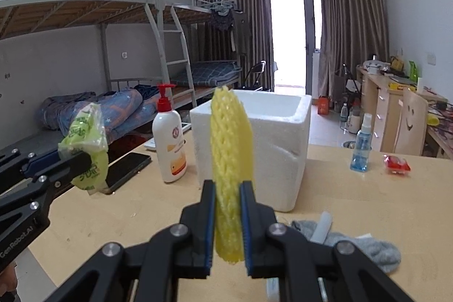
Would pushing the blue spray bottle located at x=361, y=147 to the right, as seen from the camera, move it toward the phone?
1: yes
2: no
2
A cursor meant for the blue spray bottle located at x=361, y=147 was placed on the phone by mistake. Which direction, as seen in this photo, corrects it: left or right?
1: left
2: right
2
